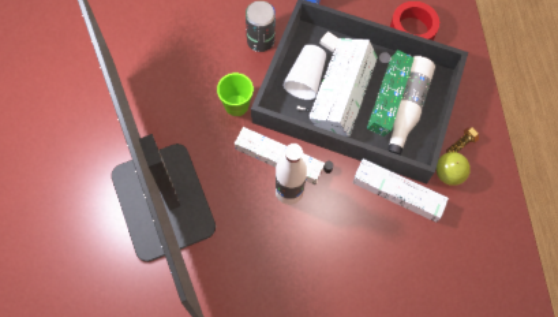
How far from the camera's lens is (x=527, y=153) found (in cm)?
243.4

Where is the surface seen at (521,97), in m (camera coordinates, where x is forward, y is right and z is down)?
(2.513, 0.934, -0.234)

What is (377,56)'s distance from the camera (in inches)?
59.57

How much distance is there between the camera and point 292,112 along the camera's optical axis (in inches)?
57.46

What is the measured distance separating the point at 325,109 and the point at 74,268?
23.70 inches

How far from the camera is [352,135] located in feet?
4.73

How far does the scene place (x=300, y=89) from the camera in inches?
58.03

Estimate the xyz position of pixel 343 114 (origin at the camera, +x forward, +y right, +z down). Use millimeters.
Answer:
(1364, 134, -93)

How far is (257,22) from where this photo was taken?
1.40 metres

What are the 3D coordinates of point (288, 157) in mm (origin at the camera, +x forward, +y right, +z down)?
(1179, 18, -2)

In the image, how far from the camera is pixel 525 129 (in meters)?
2.47

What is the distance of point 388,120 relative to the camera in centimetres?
136.8

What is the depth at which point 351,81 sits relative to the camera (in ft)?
4.57

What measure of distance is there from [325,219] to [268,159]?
17.2 cm

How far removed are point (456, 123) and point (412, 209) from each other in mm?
232
